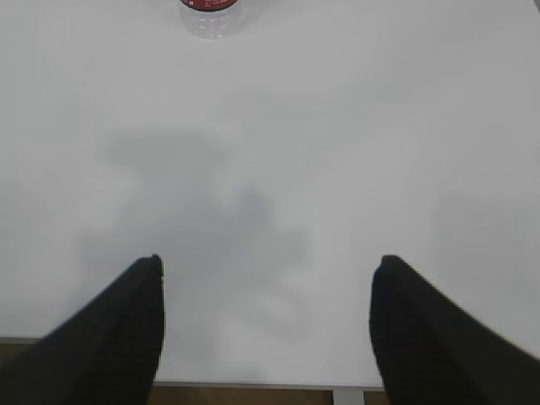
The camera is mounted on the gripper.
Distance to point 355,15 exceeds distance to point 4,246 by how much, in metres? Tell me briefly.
About 0.155 metres.
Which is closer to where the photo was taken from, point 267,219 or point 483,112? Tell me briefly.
Point 267,219 is closer to the camera.
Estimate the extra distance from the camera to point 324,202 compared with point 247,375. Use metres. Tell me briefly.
Looks like 0.068 metres.
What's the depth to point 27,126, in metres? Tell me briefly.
0.410 metres, roughly.
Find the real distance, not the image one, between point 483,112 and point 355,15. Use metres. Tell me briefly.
Looks like 0.173 metres.
